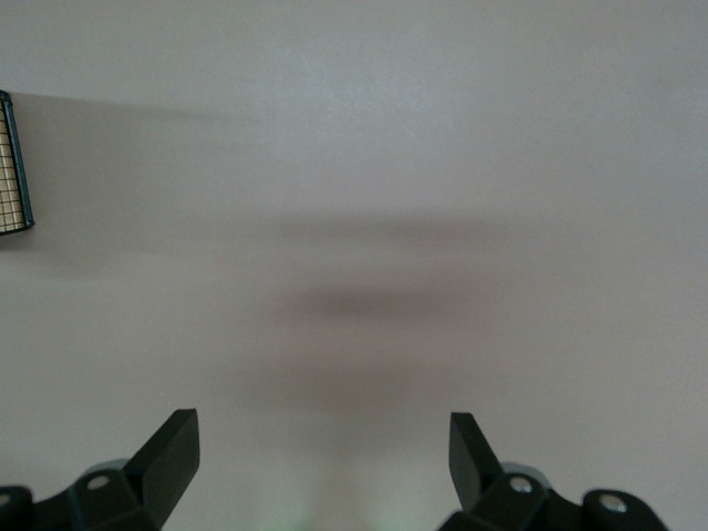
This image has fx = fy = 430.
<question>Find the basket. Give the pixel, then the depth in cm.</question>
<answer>column 13, row 167, 49 centimetres</answer>
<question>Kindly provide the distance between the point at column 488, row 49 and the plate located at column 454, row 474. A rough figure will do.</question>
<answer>No plate in view.</answer>
